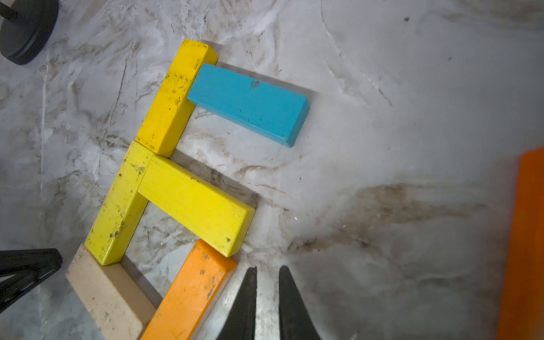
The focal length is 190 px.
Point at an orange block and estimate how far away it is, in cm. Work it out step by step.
Pixel: (206, 271)
Edges: (169, 288), (209, 311)
Size in pixels = √((209 - 169)² + (311 - 288)²) = 46 px
True size ≈ 3.0 cm
Depth = focal length · true size / size in pixels = 190 · 3.0 / 46 = 12.4 cm
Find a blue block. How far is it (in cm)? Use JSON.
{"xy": [271, 110], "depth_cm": 12.1}
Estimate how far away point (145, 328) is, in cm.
12.7
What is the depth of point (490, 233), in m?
0.089
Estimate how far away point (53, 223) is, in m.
0.196
